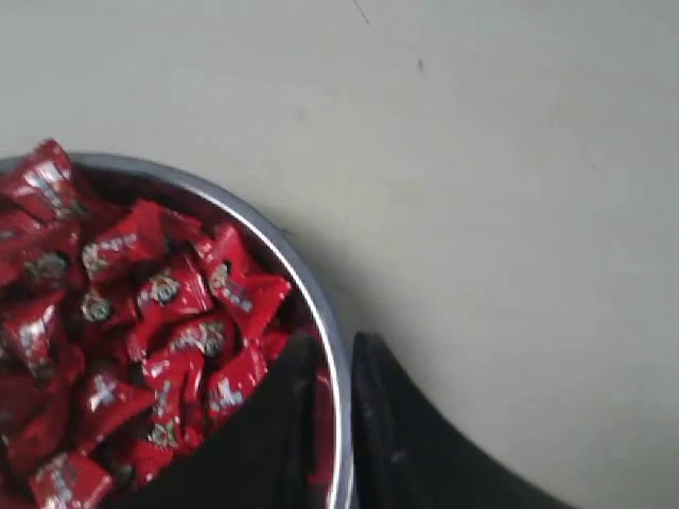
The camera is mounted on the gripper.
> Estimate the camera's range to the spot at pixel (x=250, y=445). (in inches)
Along the camera's viewing axis, the spot at pixel (x=250, y=445) is 2.9 in out.
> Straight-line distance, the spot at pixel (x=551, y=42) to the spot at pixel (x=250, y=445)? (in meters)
The distance separating the spot at pixel (x=551, y=42) and the spot at pixel (x=250, y=445) is roughly 0.344 m.
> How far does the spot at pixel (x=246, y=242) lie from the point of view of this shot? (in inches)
The spot at pixel (x=246, y=242) sits 8.6 in from the camera.
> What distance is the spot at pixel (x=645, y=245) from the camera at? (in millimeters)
In this image, the depth of the spot at pixel (x=645, y=245) is roughly 278 mm.
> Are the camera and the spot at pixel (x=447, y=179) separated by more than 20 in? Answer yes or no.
No
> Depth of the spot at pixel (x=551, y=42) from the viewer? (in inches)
Looking through the camera, the spot at pixel (x=551, y=42) is about 13.5 in away.
